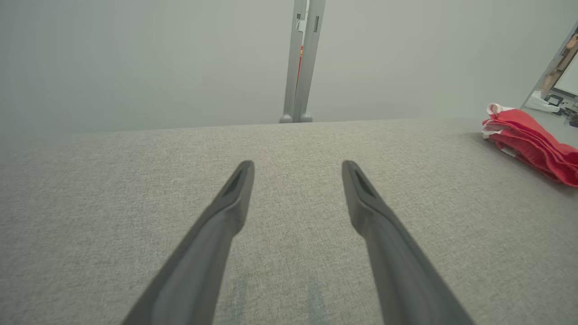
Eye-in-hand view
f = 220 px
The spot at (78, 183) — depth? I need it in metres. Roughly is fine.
Depth: 0.20 metres.

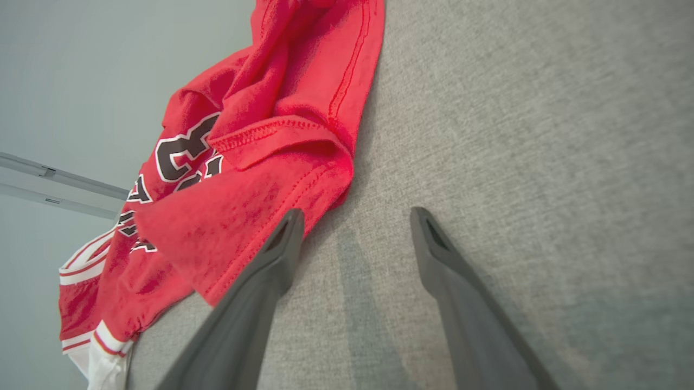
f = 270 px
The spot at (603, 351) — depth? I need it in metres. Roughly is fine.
Depth: 0.06 metres.

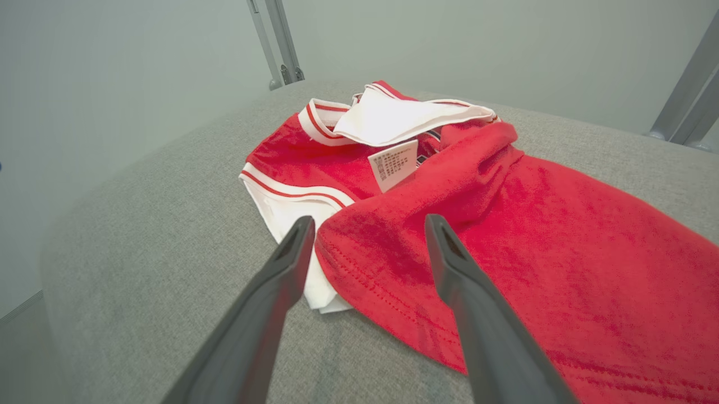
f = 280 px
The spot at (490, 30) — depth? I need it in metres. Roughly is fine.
Depth: 0.53 metres.

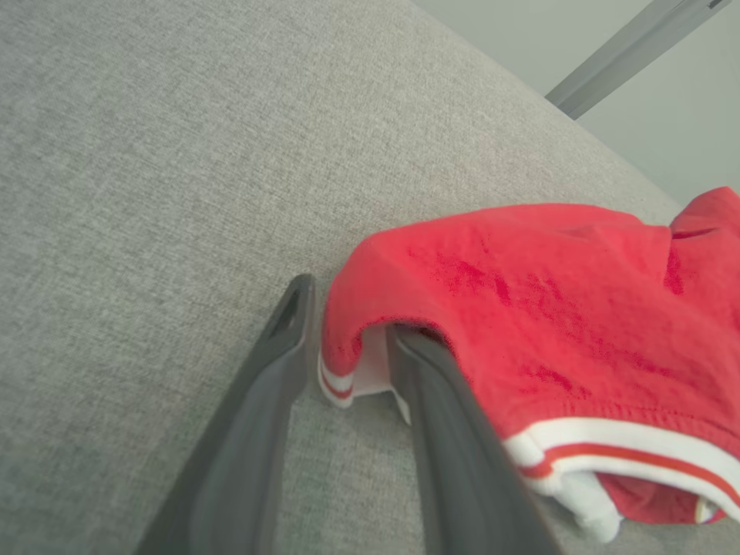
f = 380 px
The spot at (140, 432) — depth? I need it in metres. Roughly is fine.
Depth: 0.09 metres.

